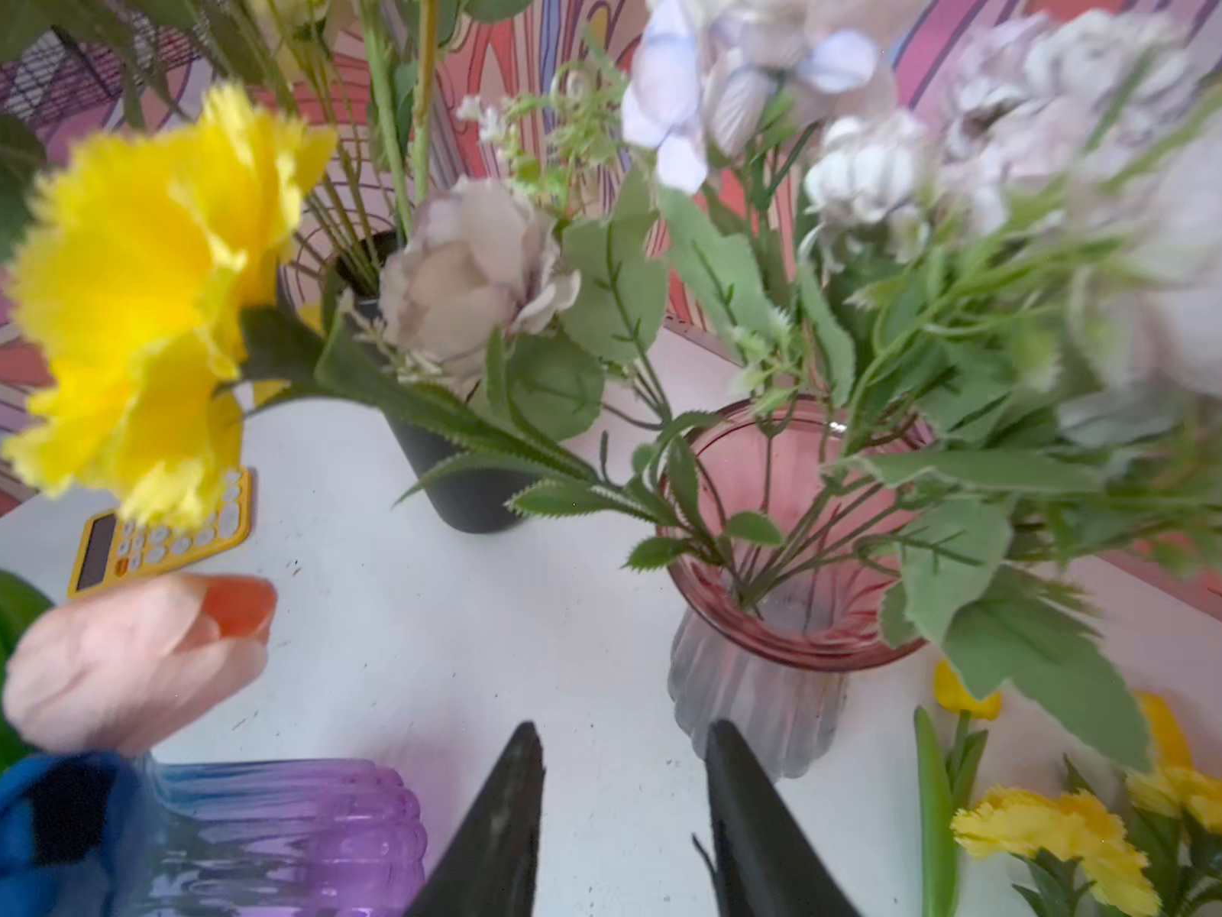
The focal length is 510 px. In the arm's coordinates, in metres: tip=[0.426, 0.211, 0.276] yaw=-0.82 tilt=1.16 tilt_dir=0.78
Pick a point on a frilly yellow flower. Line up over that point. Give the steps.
Frilly yellow flower: pixel (153, 250)
Going straight down, the gripper lands at: (648, 866)
Offset right in the picture ≈ -0.065 m
Offset up in the picture ≈ 0.047 m
Picture right, in the arm's axes = (cos(yaw), sin(yaw)) = (cos(-0.82), sin(-0.82)) = (0.682, -0.731)
Picture up, in the arm's axes = (-sin(yaw), cos(yaw)) = (0.731, 0.682)
Move = offset right × picture right + offset up × picture up = -0.065 × (0.682, -0.731) + 0.047 × (0.731, 0.682) = (-0.010, 0.080) m
Target = tip + move = (0.426, 0.211) + (-0.010, 0.080) = (0.416, 0.291) m
Distance to move = √((-0.010)² + 0.080²) = 0.081 m
Lined up before the move (within 0.02 m)? 0.081 ≥ 0.02, so no
